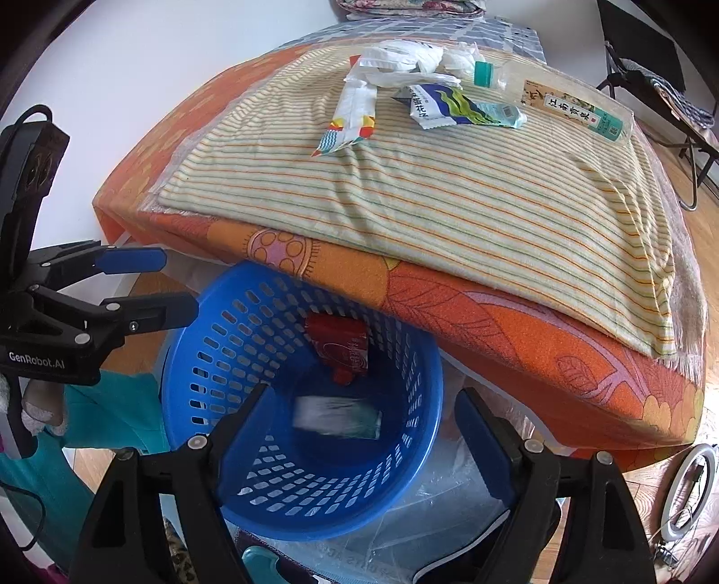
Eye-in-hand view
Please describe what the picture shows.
Black gripper jaws with blue pads are positioned around a blue perforated basket containing a red package and a blurred item, beside a cloth-covered surface holding crumpled wrappers and a clear container with a label.
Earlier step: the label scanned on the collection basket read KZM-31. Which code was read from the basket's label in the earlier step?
The code read from the label was KZM-31.
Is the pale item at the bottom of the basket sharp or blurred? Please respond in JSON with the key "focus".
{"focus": "blurred"}
Compute the norm of the vector from point column 517, row 173 to the spot at column 337, row 414. Answer in inches. Reply in plain English.
The Euclidean distance from point column 517, row 173 to the spot at column 337, row 414 measures 14.7 inches.
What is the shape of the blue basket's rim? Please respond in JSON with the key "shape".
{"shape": "round"}
